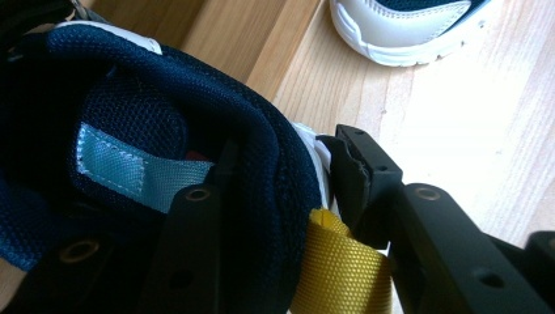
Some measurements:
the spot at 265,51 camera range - 8 inches.
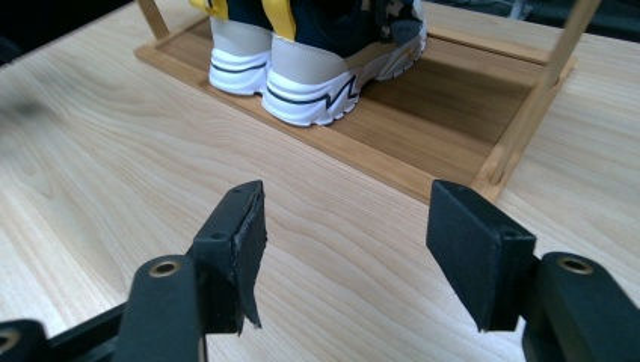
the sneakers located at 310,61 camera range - 11 inches.
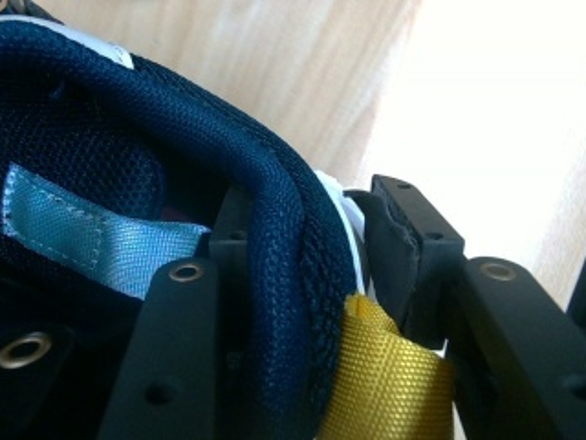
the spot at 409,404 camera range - 3 inches.
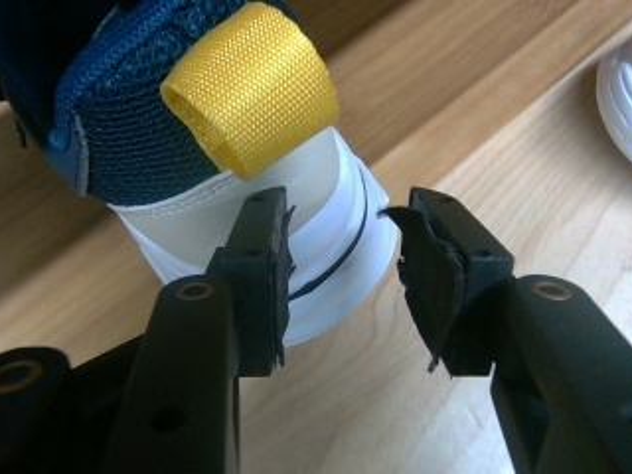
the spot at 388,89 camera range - 8 inches.
